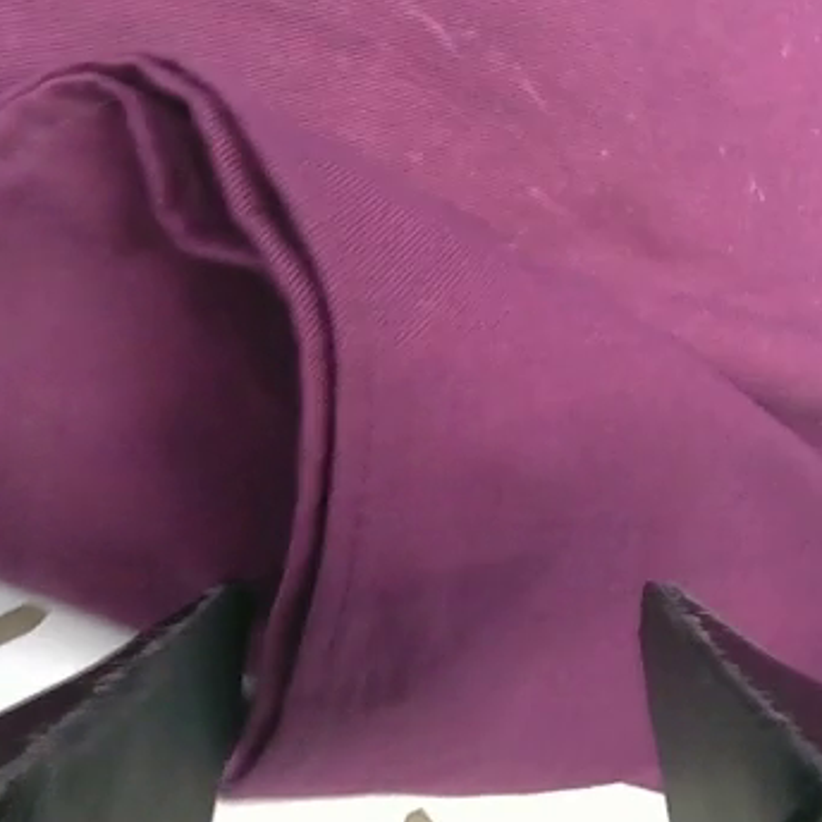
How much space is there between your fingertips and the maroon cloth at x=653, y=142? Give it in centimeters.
10.6
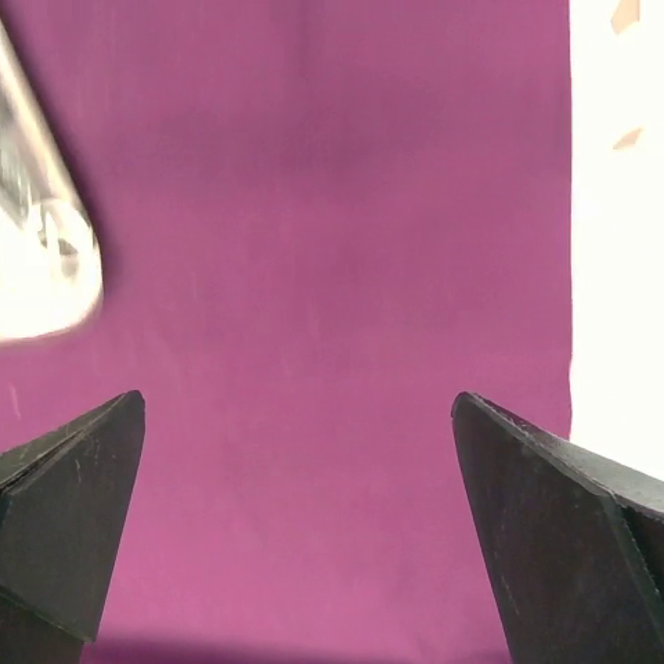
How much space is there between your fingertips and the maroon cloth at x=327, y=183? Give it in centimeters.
10.0
